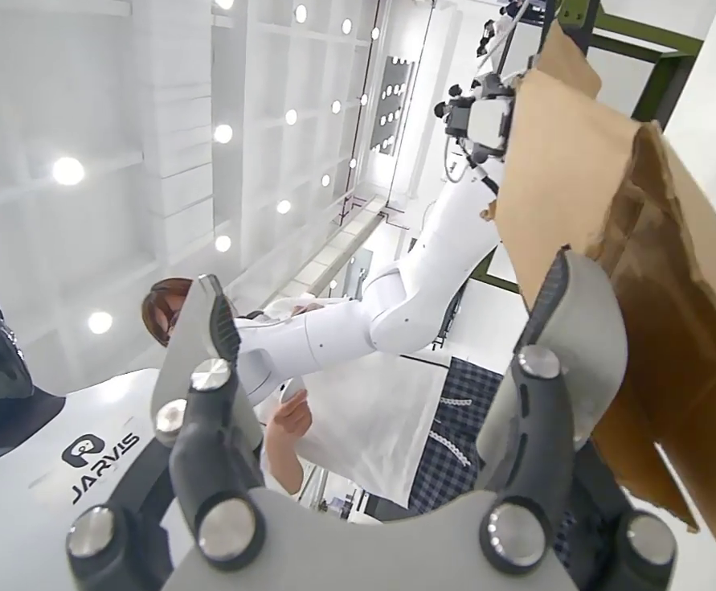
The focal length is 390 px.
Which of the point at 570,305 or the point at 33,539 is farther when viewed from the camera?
the point at 33,539

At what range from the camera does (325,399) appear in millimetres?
897

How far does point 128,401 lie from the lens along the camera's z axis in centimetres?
43.5

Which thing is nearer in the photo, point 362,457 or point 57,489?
point 57,489

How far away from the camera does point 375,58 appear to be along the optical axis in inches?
237.22

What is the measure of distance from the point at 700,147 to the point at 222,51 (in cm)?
488.5

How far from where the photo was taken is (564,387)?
0.076 m

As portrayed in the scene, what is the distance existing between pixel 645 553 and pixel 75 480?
42.6 centimetres

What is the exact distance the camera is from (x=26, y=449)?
37.5 centimetres

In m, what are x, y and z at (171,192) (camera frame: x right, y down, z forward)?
(-2.043, -1.136, 4.262)

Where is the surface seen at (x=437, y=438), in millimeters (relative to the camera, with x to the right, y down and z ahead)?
(164, 294, 803)

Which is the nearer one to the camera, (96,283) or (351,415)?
(351,415)

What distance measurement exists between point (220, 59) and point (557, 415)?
5091 mm

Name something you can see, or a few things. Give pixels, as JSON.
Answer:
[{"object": "carton", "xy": [657, 260]}]

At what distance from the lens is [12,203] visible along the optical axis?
10.769 ft

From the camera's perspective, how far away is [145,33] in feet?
11.114

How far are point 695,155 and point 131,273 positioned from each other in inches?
198.10

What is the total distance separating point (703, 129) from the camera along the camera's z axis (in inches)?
14.38
